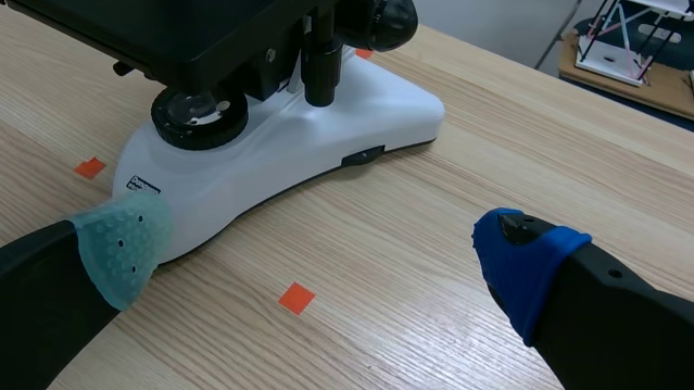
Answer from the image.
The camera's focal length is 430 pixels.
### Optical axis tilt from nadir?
37°

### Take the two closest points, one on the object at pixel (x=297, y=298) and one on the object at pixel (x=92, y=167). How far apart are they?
20 centimetres

